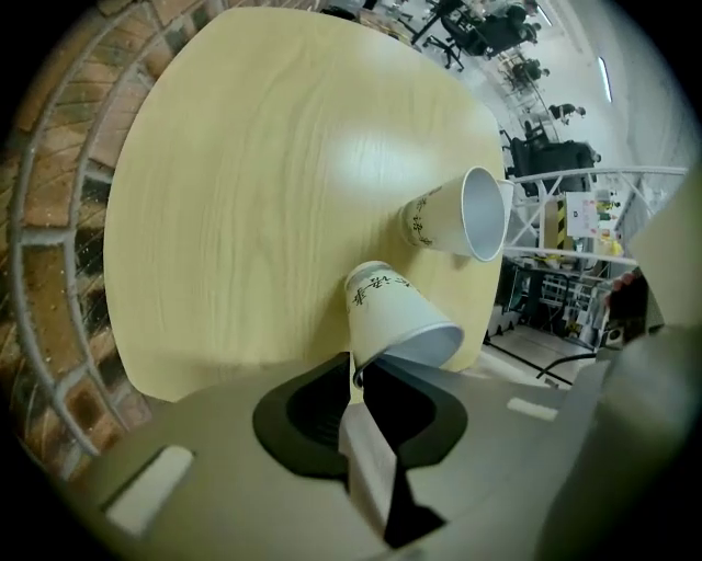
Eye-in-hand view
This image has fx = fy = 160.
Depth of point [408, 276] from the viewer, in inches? 7.1
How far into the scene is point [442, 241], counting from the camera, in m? 0.123
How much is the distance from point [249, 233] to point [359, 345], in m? 0.119
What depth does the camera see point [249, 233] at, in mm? 119
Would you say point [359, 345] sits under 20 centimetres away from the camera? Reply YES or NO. YES
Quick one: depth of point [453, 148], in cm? 18.4
